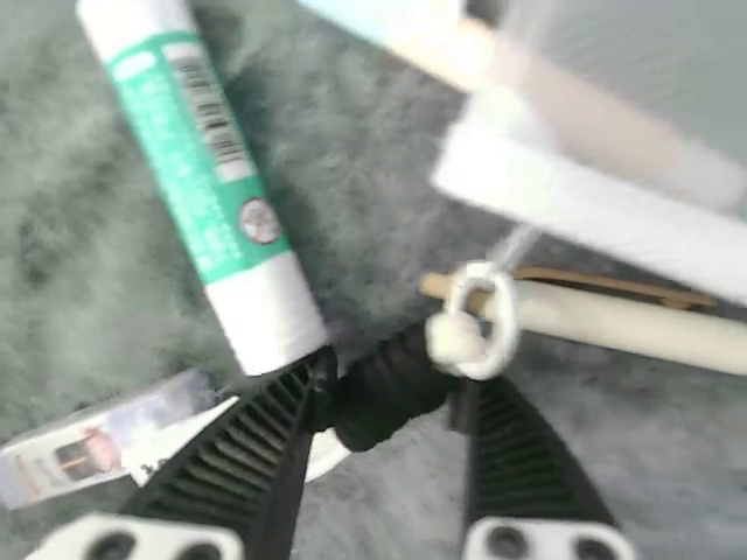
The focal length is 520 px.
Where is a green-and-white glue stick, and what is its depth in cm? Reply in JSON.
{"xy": [146, 41], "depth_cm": 10.2}
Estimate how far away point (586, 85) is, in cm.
10.7
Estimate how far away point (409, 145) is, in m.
0.12
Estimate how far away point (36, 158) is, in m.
0.13
